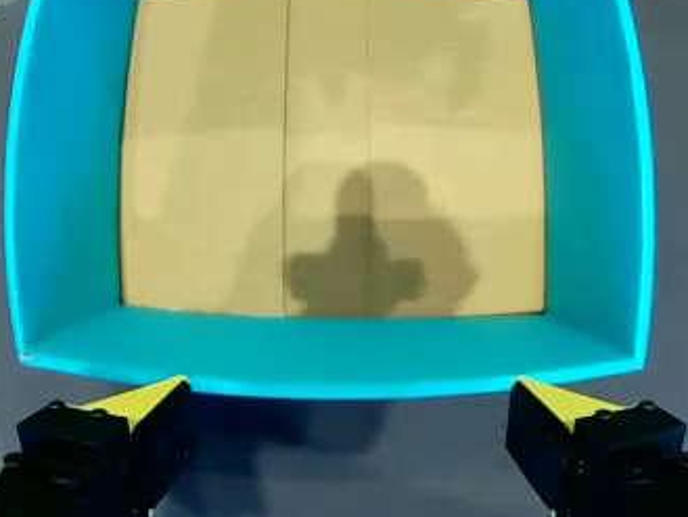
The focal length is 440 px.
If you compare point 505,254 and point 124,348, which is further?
point 505,254

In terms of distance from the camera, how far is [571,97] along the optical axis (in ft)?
0.90

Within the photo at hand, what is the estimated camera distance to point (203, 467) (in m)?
0.37

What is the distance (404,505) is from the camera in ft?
1.20

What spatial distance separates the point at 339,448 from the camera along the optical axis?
14.25 inches

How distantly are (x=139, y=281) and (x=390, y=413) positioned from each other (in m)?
0.24

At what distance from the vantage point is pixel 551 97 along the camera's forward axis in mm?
308

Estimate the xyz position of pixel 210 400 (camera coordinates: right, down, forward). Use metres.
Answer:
(-0.116, 0.125, 0.360)

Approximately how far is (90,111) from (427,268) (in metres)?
0.29

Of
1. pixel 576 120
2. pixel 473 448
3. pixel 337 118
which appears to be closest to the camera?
pixel 576 120

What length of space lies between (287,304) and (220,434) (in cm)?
13.9

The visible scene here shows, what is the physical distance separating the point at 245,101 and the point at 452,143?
6.65 inches

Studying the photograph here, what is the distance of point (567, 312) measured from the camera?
305 mm

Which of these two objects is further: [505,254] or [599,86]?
[505,254]

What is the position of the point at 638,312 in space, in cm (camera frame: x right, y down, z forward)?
(16.4, 3.4, 20.8)

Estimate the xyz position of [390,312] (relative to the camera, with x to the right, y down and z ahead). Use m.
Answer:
(0.036, 0.043, 0.346)

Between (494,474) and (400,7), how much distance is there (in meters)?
0.42

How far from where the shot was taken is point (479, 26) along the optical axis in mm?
322

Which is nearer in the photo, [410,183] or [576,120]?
[576,120]

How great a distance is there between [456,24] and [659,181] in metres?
0.24

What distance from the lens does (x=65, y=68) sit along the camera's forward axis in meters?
0.24

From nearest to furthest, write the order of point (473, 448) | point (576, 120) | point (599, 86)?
point (599, 86) → point (576, 120) → point (473, 448)

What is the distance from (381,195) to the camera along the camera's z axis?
0.34m
